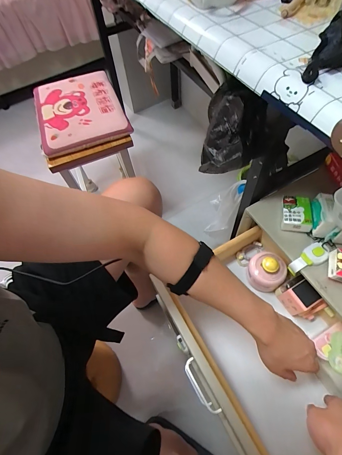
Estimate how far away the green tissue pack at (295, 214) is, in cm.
51.4
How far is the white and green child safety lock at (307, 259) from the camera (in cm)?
48.0
